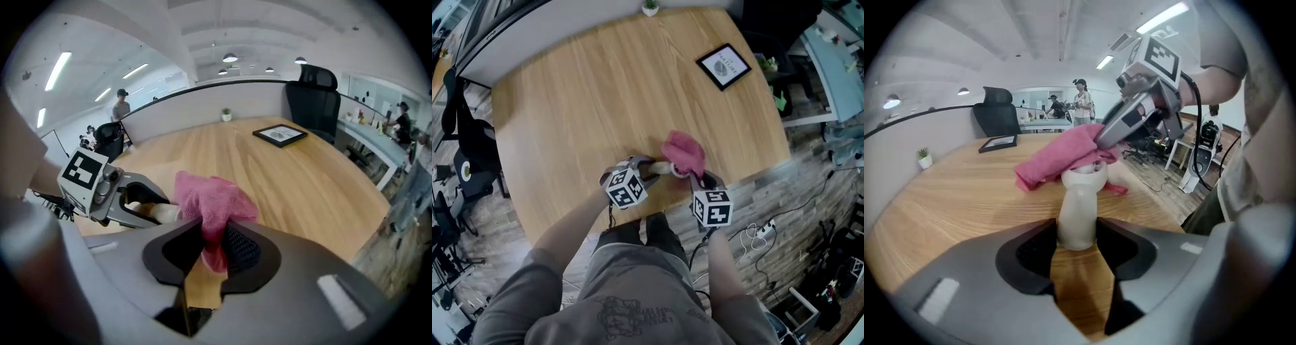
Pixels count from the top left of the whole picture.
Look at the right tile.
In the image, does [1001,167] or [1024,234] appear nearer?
[1024,234]

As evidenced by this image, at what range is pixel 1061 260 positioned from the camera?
0.282 feet

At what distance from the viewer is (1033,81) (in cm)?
352.4

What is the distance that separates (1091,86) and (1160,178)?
198.99 inches

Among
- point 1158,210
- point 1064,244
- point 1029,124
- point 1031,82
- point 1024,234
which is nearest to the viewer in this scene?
point 1024,234

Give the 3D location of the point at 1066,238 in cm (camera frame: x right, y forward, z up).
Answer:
(-1.2, 8.6, -6.4)

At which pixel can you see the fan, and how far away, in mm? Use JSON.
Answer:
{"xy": [1077, 209], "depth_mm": 103}

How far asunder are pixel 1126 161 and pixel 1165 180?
90.3 centimetres

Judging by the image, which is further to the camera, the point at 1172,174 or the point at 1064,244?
the point at 1172,174

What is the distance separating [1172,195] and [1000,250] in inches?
77.41

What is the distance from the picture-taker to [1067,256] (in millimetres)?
89

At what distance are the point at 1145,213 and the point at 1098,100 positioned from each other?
5.82 metres

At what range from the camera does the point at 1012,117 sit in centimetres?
88.5

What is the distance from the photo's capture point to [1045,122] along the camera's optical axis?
1297 millimetres

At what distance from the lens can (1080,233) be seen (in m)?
0.09

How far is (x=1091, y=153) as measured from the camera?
15.1 centimetres

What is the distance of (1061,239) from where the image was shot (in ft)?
0.29

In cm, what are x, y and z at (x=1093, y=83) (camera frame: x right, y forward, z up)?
(70.9, 406.4, 428.9)
